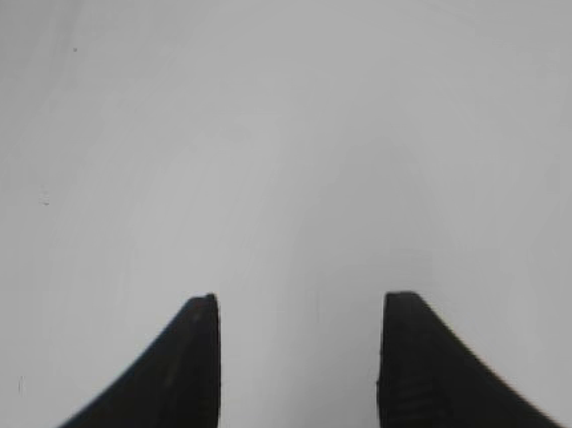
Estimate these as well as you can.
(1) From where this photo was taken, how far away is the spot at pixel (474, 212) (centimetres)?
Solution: 39.0 cm.
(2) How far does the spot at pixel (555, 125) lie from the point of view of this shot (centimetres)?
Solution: 42.6 cm.
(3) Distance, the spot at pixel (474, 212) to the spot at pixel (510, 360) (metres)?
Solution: 0.093 m.
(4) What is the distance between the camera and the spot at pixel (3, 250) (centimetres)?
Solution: 38.1 cm.
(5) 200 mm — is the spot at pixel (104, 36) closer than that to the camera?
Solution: Nope.
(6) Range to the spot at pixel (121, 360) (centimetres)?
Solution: 34.3 cm.
